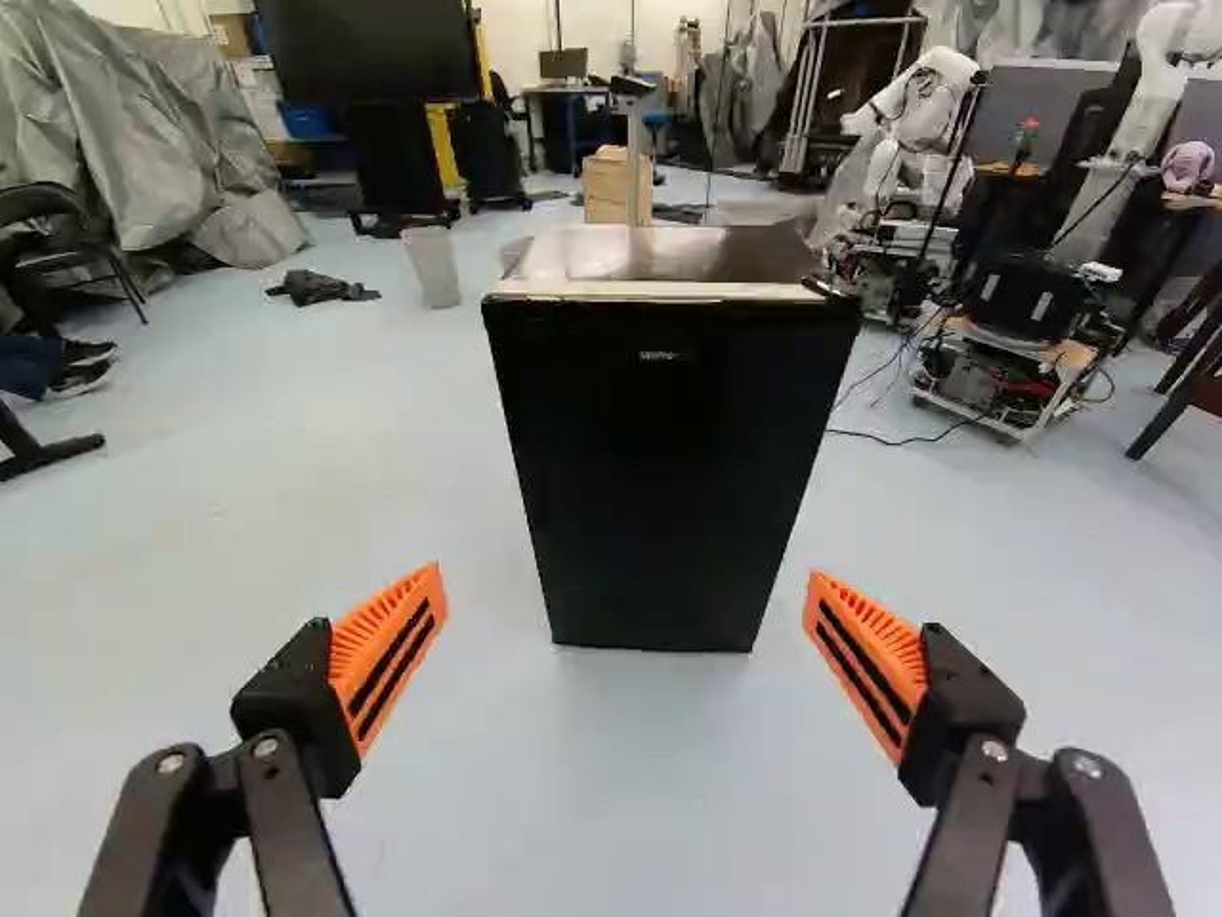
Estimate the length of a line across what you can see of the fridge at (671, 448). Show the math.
Real size ≈ 84.9 cm
Endpoints: (669, 225), (673, 649)
Apparent size = √((673 - 669)² + (649 - 225)²) = 424 px
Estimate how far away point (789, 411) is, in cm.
62.3
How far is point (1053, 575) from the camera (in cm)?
120.6
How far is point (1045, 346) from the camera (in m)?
1.396
